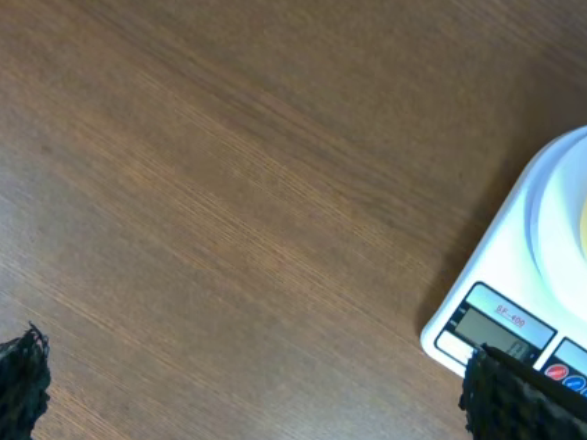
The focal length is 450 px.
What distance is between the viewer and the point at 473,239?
0.341 metres

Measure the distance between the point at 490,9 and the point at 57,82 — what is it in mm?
326

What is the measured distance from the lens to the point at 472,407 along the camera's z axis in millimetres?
102

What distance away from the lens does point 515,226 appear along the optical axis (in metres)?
0.319

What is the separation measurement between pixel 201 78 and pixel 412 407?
28.2 cm

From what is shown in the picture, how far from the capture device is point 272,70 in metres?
0.325

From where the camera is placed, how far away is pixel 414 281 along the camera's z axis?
33.5cm

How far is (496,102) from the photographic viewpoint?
13.59 inches

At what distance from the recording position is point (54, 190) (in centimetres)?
30.5

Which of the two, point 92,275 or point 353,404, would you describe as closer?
point 92,275

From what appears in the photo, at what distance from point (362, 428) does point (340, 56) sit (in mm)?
270

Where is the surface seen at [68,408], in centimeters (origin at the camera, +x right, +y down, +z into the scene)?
(-15.6, 13.1, 30.4)

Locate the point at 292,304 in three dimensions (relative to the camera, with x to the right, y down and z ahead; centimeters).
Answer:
(-0.2, 6.0, 32.4)

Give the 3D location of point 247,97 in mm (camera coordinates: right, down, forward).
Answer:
(-34, -88, 322)

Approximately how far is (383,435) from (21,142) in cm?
33.1

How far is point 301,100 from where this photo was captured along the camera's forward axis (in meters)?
0.327

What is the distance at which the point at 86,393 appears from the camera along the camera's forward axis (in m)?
0.305

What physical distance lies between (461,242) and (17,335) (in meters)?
0.323

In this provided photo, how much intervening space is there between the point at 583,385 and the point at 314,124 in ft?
0.862
